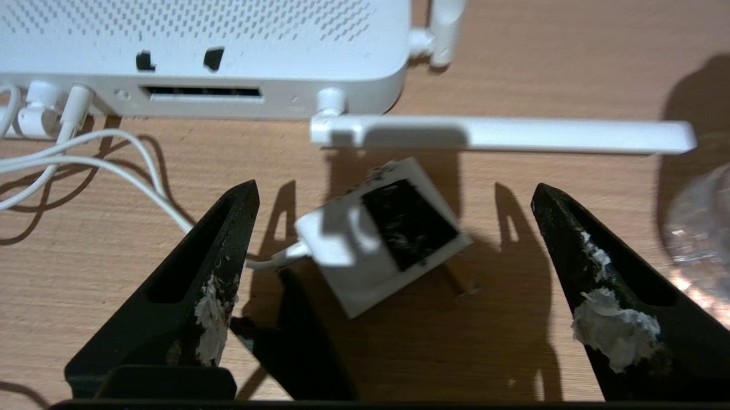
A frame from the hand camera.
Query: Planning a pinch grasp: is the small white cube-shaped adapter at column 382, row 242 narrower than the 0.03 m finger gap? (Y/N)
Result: N
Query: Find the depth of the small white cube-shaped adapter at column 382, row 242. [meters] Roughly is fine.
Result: 0.14 m
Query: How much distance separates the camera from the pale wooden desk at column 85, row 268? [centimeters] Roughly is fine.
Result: 16 cm
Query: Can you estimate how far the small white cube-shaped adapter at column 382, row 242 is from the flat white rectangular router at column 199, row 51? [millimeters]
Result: 110 mm
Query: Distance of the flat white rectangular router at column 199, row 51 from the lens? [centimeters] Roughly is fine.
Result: 15 cm
